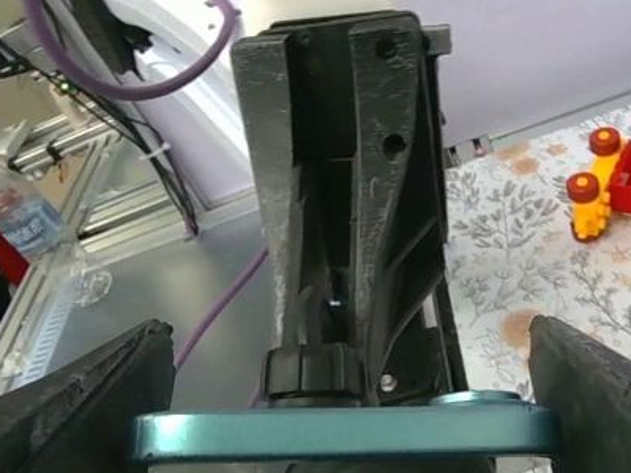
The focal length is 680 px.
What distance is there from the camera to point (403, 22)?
230mm

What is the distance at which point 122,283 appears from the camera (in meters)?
0.878

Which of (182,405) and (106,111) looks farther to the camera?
(106,111)

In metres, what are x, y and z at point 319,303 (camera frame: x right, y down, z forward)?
(0.002, 0.022, 0.225)

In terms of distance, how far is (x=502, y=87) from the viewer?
0.820m

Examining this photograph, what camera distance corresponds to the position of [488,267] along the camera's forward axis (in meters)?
0.626

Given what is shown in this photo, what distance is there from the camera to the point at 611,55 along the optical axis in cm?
78.9

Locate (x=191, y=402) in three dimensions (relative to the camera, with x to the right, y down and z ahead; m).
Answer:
(-0.118, 0.160, 0.659)

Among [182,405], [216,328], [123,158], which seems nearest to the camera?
[182,405]

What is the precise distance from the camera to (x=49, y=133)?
1.404 metres

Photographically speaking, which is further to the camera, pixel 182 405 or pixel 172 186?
pixel 172 186

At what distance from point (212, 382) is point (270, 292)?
0.117 metres

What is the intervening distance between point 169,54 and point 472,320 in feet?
1.092

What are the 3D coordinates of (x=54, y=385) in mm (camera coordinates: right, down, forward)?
(-38, 22, 103)

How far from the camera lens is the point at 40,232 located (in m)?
0.810

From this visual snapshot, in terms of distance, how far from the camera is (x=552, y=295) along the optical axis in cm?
56.7

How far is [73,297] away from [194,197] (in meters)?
0.200

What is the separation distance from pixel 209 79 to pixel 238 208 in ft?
1.167

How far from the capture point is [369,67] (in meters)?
0.232

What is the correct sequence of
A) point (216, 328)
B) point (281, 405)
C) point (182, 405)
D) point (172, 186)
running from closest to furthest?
point (281, 405), point (182, 405), point (216, 328), point (172, 186)

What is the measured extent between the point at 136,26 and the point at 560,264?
15.88 inches

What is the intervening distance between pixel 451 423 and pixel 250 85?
0.546 feet

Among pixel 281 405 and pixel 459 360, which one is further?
pixel 459 360
